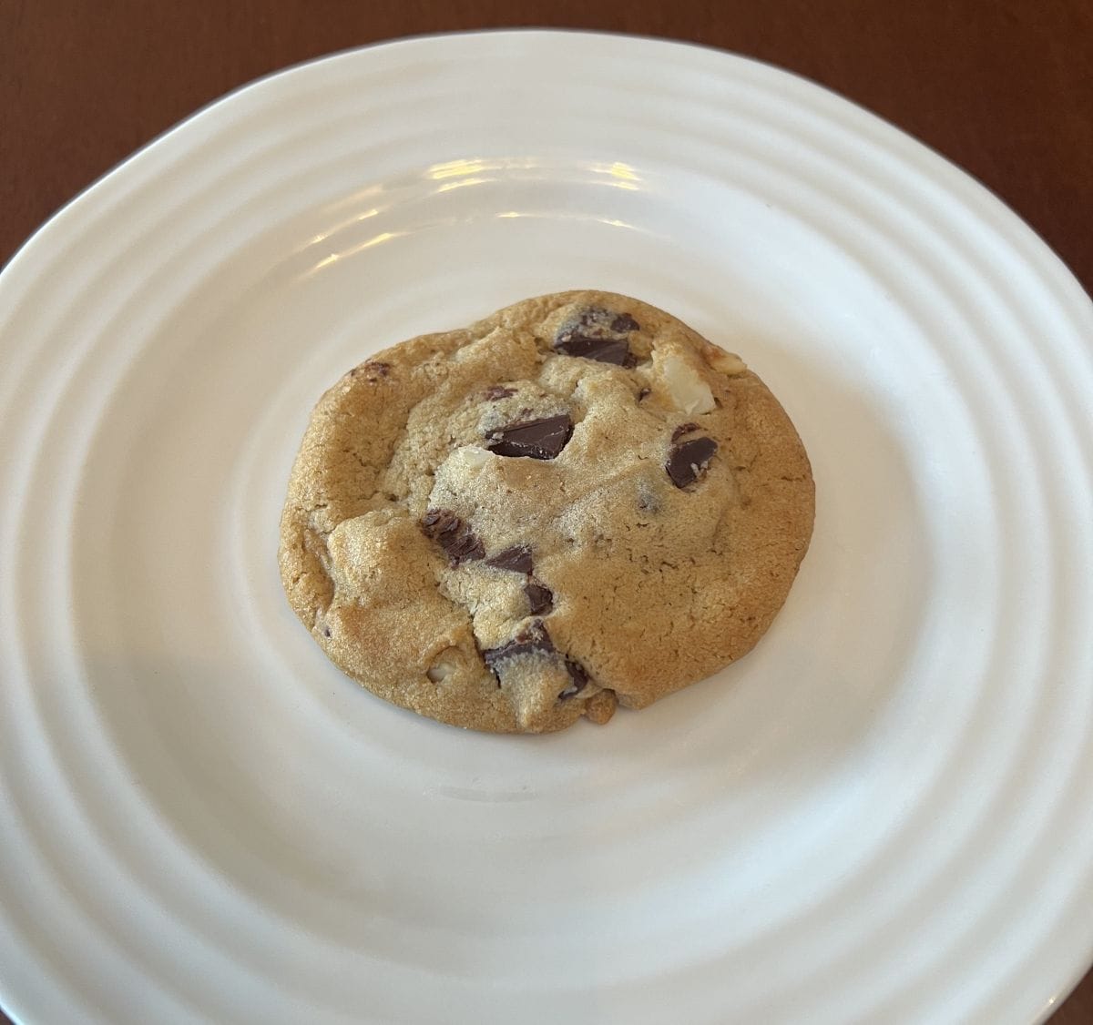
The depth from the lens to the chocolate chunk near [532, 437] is 200 mm.
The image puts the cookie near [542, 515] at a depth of 193 mm.
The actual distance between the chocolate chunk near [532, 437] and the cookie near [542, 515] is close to 15 mm.
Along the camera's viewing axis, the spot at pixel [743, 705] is 196 mm out.
